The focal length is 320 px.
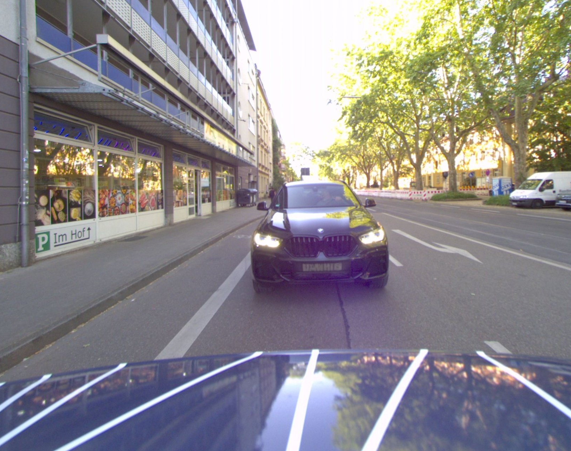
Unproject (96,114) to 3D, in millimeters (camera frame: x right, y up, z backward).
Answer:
(-4034, 2434, -7173)

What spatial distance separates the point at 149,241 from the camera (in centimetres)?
995

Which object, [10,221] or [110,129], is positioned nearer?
[10,221]

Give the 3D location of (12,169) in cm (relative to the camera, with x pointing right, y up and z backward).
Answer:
(-463, 101, -595)

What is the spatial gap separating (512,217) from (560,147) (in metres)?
20.1

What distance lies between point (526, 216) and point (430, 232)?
325 inches

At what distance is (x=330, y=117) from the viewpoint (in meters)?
74.8

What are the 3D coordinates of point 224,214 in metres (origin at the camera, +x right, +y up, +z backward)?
(-3.30, 0.69, -18.71)

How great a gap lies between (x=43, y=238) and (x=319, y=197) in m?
5.50

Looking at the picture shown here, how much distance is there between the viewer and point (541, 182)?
18577 mm

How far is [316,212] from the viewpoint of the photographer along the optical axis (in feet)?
21.3

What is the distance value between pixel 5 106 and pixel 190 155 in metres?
8.94

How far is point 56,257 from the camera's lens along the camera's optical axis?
23.8ft

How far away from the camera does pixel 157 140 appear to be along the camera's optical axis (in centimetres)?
1106

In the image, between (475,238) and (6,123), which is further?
(475,238)

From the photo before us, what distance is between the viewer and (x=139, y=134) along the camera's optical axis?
9.86 m

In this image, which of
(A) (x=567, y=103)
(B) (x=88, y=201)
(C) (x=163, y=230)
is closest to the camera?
(B) (x=88, y=201)

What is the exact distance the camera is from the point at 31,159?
6.44 metres

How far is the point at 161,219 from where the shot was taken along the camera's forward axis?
39.9 ft

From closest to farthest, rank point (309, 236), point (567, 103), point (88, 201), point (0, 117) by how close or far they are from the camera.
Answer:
point (309, 236) → point (0, 117) → point (88, 201) → point (567, 103)

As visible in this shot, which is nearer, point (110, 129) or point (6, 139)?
point (6, 139)

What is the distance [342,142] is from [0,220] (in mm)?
69652

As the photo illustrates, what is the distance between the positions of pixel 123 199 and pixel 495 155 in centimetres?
4857
